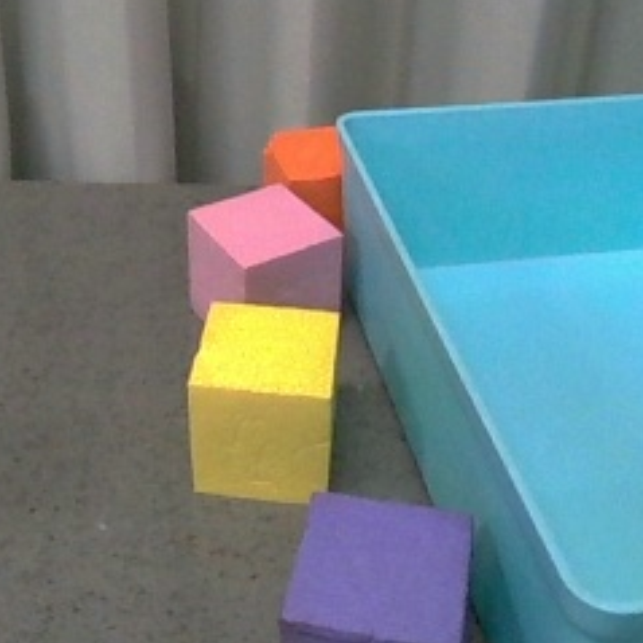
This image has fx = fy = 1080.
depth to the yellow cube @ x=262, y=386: 0.430 m
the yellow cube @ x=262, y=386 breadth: 0.058 m
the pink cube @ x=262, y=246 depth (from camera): 0.528 m
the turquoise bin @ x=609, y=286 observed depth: 0.605 m
